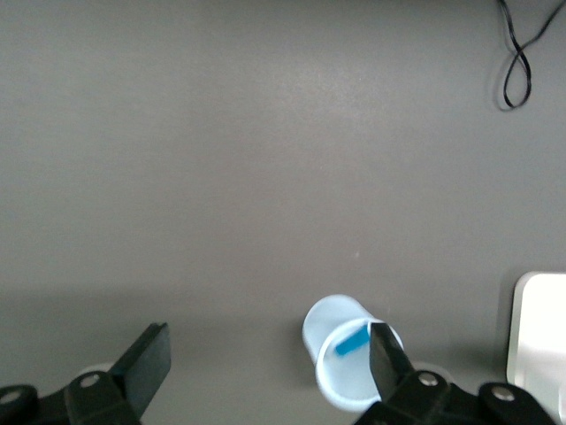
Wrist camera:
Estimate how far from the lens pixel (401,107) is.
(A) 41.8 cm
(B) 19.2 cm
(C) 91.1 cm
A
Estimate how far from the lens pixel (313,49) is.
(A) 39.8 cm
(B) 73.0 cm
(C) 21.7 cm
(D) 11.8 cm
A
Estimate how far from the lens pixel (71,27) is.
(A) 36.2 cm
(B) 78.5 cm
A
Estimate how far from the lens pixel (472,205) is.
(A) 14.0 cm
(B) 44.2 cm
(C) 24.9 cm
B
Estimate how far from the lens pixel (84,197) is.
(A) 37.8 cm
(B) 19.3 cm
(C) 9.9 cm
A
Estimate how far from the lens pixel (514,372) is.
(A) 152.9 cm
(B) 25.1 cm
(C) 45.9 cm
(D) 83.8 cm
C
